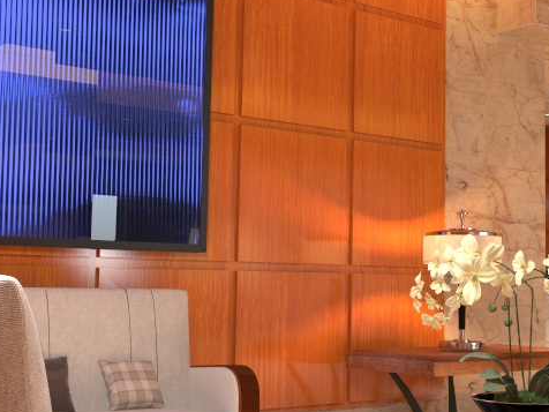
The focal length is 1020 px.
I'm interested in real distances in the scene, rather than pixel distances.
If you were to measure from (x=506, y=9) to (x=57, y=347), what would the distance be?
12.9 ft

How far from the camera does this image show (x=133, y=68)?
525cm

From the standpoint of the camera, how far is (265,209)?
573 centimetres

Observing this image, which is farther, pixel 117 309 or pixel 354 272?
pixel 354 272

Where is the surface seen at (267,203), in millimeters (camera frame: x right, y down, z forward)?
(-38, -14, 5734)

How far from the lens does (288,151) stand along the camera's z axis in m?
5.84

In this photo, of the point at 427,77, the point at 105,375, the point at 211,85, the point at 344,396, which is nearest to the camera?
the point at 105,375

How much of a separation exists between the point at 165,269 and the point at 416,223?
5.87 feet

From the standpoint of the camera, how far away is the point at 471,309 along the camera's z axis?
6684 mm

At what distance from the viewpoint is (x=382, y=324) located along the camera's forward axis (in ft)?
20.3

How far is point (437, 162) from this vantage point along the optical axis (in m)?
6.51

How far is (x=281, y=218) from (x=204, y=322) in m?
0.75

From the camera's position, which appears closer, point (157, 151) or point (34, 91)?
point (34, 91)

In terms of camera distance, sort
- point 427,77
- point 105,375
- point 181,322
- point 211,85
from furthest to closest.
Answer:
point 427,77, point 211,85, point 181,322, point 105,375

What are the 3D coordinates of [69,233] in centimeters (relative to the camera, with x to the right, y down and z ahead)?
(-96, 13, 501)

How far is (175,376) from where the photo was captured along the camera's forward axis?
4.98 m

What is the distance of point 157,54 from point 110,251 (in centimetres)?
103

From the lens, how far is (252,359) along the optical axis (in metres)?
5.63

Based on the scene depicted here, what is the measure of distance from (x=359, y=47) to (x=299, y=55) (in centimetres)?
47

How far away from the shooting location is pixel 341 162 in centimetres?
606

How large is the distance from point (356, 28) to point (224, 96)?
42.3 inches

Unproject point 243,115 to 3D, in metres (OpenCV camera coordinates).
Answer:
(-0.16, -0.50, 5.68)

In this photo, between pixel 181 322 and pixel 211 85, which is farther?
pixel 211 85
